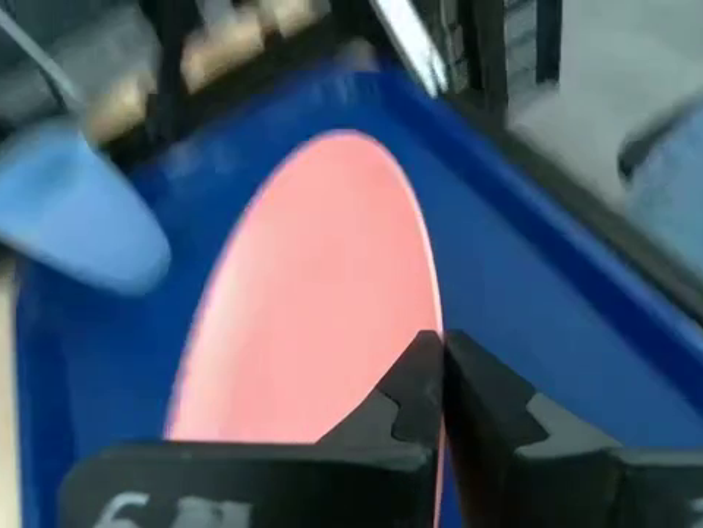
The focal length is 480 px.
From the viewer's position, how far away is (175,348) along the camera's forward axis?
1.147 feet

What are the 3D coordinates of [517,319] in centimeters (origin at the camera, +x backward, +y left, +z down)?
(-27.7, -10.0, 3.3)

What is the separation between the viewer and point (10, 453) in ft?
1.14

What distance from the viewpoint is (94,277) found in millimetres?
363

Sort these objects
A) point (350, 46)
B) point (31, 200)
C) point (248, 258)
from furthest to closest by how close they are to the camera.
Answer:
point (350, 46) → point (31, 200) → point (248, 258)

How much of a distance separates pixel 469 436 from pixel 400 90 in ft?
1.20

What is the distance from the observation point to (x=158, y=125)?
1.451 ft

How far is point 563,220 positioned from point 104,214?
301 mm

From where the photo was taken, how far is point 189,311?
36.4 cm

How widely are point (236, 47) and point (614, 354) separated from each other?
19.59 inches

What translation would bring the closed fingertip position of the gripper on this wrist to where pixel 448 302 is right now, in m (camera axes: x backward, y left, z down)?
(-0.191, -0.042, 0.005)

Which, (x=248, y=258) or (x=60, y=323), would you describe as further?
(x=60, y=323)

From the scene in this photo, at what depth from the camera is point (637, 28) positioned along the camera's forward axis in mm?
1352

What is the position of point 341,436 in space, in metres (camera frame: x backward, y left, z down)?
(-0.061, 0.001, 0.022)

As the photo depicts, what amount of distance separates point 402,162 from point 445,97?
71 millimetres

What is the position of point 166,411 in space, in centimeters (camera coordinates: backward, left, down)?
(-32.1, 12.0, 9.7)

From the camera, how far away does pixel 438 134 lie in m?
0.37

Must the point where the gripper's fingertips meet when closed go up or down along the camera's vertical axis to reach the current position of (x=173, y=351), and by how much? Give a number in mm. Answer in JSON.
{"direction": "down", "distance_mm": 42}

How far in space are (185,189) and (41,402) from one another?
198mm

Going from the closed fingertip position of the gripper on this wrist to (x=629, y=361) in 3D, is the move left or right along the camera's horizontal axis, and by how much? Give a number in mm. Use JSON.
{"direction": "right", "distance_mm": 129}

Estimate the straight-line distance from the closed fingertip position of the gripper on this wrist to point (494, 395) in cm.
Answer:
3.8

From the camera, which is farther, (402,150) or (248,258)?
(402,150)

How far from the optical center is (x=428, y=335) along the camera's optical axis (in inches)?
3.93

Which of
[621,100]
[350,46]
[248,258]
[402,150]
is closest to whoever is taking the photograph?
[248,258]

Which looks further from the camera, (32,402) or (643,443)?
(32,402)

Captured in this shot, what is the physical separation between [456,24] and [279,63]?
7.80 inches

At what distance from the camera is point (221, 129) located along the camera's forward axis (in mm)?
447
